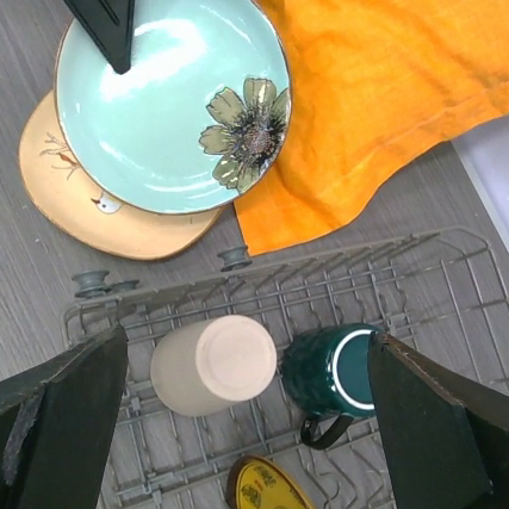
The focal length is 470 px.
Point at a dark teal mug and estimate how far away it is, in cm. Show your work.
Position in the image: (326, 378)
Edge pixels: (324, 447), (329, 328)
Size in the image = sqrt((329 - 324)**2 + (447 - 328)**2) = 119 px
Real size ~ 10.6 cm
Depth = focal length * real size / size in the image = 470 * 10.6 / 119 = 41.9 cm
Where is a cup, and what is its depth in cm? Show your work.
Position in the image: (211, 364)
Edge pixels: (199, 322), (228, 407)
Size in the image = sqrt((228 - 199)**2 + (407 - 322)**2) = 90 px
Real size ~ 6.3 cm
Depth = focal length * real size / size in the image = 470 * 6.3 / 90 = 32.9 cm
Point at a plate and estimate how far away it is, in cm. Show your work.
Position in the image: (179, 134)
Edge pixels: (56, 106), (290, 106)
Size in the image = 290 - 56 = 234 px
Real size ~ 19.6 cm
Depth = focal length * real size / size in the image = 470 * 19.6 / 234 = 39.4 cm
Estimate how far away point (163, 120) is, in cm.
40.7
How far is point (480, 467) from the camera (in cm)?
7.5
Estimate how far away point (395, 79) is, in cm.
44.9
